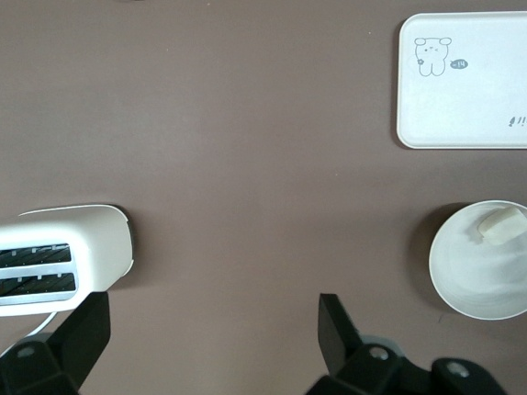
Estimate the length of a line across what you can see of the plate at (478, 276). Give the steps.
Actual span ≈ 19.5 cm
Edges: (477, 203), (477, 318)
Apparent span = 318 - 203 = 115 px
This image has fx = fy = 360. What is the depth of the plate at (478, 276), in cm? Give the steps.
Depth = focal length * actual span / apparent span = 360 * 19.5 / 115 = 61.0 cm
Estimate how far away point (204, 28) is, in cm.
60.5
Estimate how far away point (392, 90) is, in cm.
60.0
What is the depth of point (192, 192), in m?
0.626
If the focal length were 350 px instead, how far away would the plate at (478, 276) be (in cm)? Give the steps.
Depth = focal length * actual span / apparent span = 350 * 19.5 / 115 = 59.3 cm
